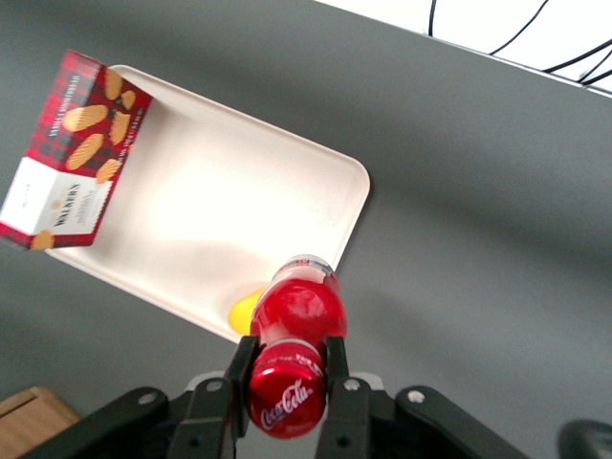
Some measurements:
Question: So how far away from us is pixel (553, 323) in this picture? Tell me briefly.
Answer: The z-distance from the camera to pixel (553, 323) is 447 mm.

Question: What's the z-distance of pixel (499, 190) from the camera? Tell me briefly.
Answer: The range from the camera to pixel (499, 190) is 451 mm.

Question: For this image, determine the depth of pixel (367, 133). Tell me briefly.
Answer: Pixel (367, 133) sits 463 mm from the camera.

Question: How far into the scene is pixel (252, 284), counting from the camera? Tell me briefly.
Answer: Seen from the camera, pixel (252, 284) lies at a depth of 475 mm.

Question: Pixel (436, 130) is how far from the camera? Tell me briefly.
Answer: Looking through the camera, pixel (436, 130) is about 456 mm away.

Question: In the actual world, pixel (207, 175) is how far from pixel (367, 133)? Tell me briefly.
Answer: Between pixel (207, 175) and pixel (367, 133), the distance is 214 mm.

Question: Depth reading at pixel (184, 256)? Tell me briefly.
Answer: The z-distance from the camera to pixel (184, 256) is 483 mm.

